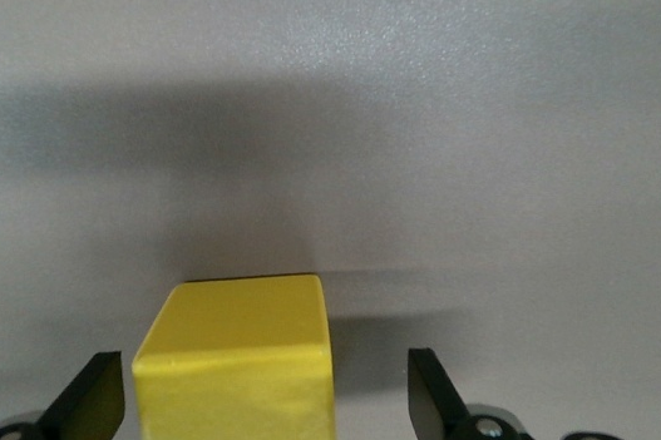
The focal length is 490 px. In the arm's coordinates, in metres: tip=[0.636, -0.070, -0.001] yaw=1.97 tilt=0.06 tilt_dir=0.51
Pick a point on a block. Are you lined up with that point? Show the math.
Block: pixel (233, 382)
Where the gripper would land: (265, 359)
Gap right in the image ≈ -0.005 m
Gap up in the image ≈ 0.018 m, ignoring height (the point only appears below the landing spot because of the viewpoint)
Image right, in the arm's axes = (cos(yaw), sin(yaw)) = (cos(1.97), sin(1.97)) = (-0.389, 0.921)
Image up, in the arm's axes = (-sin(yaw), cos(yaw)) = (-0.921, -0.389)
Move = gap right · image right + gap up · image up = -0.005 · (-0.389, 0.921) + 0.018 · (-0.921, -0.389) = (-0.015, -0.012) m
New position = tip + move = (0.636, -0.070) + (-0.015, -0.012) = (0.621, -0.082) m
Length of the move = √((-0.015)² + (-0.012)²) = 0.019 m
Lined up (within 0.02 m)? 0.019 < 0.02, so yes
